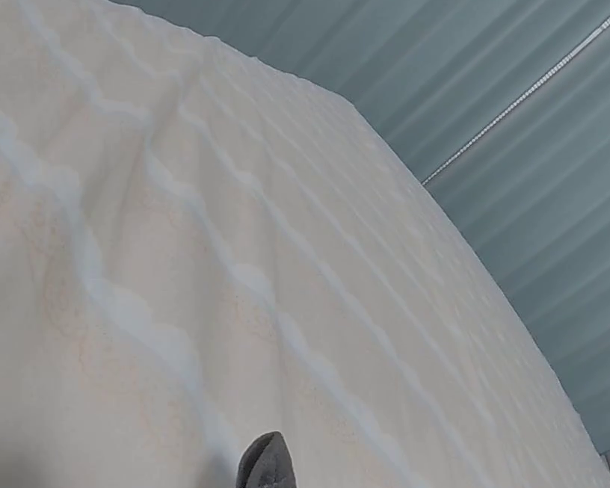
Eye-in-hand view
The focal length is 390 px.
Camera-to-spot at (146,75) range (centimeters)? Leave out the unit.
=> 26.1
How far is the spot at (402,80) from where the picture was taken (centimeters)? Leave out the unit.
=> 126.4
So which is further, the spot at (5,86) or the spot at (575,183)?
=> spot at (575,183)
